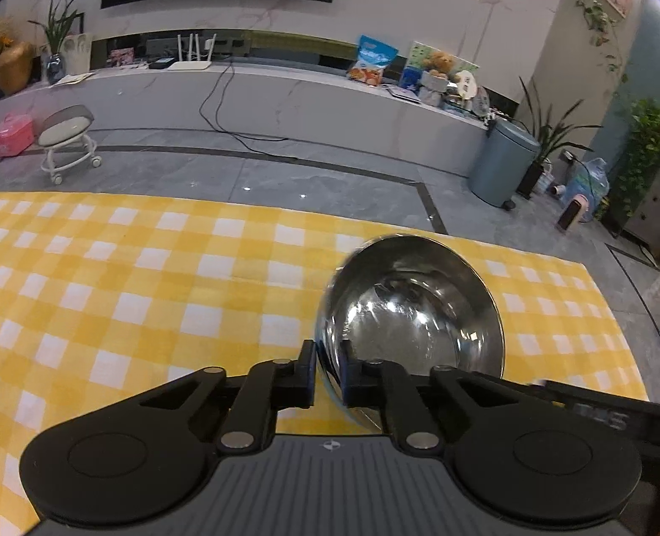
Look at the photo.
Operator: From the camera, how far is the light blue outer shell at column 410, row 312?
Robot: ~0.186 m
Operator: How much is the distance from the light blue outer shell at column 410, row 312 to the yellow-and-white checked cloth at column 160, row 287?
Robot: ~0.189 m
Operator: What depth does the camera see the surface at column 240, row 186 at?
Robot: ~1.015 m
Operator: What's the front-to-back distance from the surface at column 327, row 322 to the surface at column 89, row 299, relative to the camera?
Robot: ~0.046 m
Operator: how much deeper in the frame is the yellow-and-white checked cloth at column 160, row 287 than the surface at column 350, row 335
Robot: ~0.058 m
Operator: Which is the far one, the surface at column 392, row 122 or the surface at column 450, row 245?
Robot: the surface at column 392, row 122
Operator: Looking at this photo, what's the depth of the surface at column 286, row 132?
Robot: ~1.296 m
